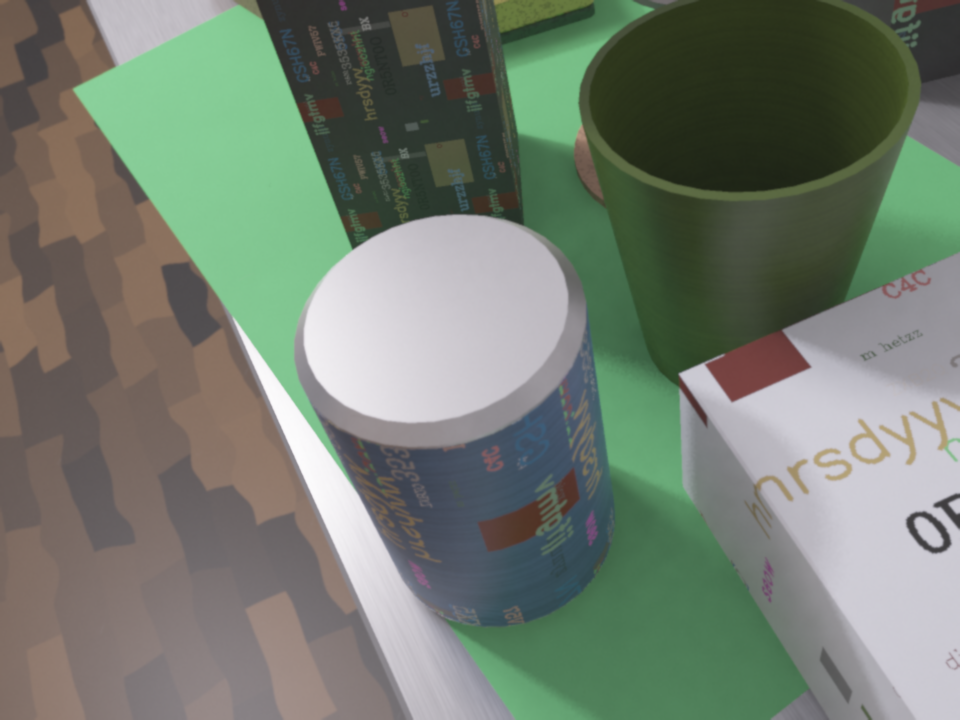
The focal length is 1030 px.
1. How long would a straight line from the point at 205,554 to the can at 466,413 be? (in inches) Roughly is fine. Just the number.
47
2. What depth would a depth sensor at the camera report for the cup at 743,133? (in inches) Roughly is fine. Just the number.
14
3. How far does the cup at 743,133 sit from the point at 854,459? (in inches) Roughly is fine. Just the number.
5
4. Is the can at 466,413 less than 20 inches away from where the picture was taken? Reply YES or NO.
YES
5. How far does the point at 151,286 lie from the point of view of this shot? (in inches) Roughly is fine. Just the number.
66
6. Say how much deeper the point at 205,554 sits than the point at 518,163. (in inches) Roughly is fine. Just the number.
36
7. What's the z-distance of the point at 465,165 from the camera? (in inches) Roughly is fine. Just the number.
15
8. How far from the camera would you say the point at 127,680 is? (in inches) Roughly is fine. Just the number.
49
